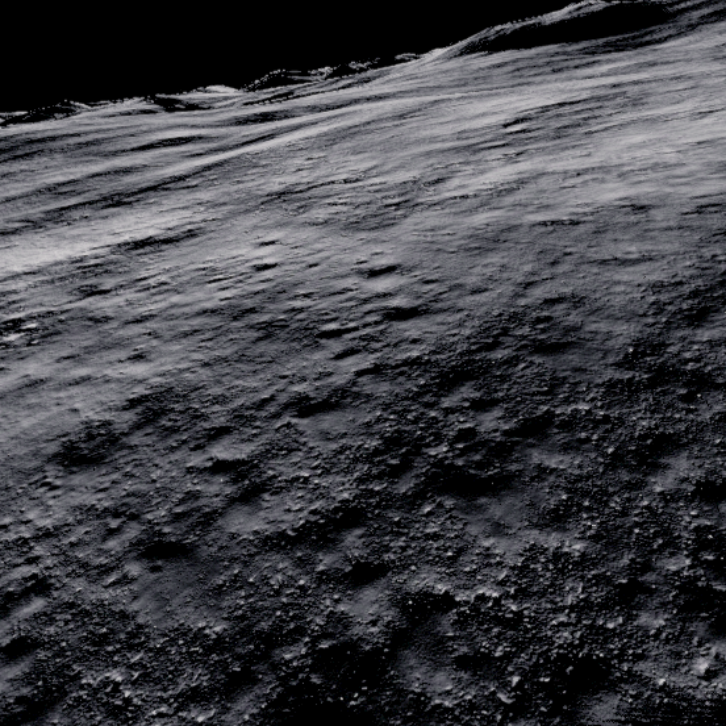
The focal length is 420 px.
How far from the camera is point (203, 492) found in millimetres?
8907

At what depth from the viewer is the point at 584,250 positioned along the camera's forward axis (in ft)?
41.3

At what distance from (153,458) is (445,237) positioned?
12.0 meters

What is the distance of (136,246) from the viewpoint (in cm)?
2575

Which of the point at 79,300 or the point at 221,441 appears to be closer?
the point at 221,441

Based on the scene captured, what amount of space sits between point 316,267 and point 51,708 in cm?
1359

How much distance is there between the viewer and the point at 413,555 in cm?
702

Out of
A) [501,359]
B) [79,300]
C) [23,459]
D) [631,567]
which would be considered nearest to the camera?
[631,567]

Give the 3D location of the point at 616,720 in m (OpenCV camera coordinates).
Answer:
(3.09, 4.34, 5.02)

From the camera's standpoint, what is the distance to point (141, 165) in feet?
175

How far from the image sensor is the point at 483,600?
629 cm

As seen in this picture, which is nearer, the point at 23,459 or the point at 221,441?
the point at 221,441

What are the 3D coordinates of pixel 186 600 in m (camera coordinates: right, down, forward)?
(-2.97, 4.00, 7.26)

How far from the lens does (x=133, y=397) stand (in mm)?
12028

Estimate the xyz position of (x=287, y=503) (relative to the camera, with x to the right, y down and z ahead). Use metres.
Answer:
(-1.45, 2.72, 8.26)

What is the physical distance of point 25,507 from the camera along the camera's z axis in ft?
31.4

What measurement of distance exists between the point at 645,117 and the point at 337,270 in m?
22.1

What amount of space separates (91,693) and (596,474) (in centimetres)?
875

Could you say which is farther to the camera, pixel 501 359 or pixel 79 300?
pixel 79 300

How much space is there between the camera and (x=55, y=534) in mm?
8840

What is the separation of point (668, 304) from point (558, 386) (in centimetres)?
385

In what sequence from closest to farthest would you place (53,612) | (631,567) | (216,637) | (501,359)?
(631,567)
(216,637)
(53,612)
(501,359)

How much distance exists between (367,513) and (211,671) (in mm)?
3264
